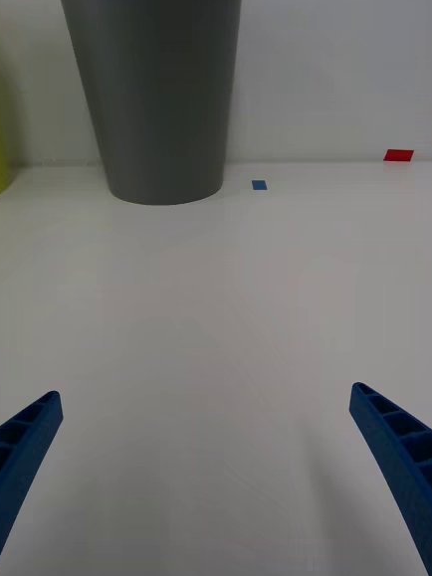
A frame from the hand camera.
> What depth would a depth sensor at the camera report for the gray bin @ x=153, y=87, in cm?
39.5 centimeters
> how far away is the surface at x=357, y=505 from the camera in this shot
(Unit: cm)
18.3 centimeters
> What is the direct line distance between the surface at x=399, y=341 and the gray bin @ x=153, y=87, in cm?
33.3 centimeters
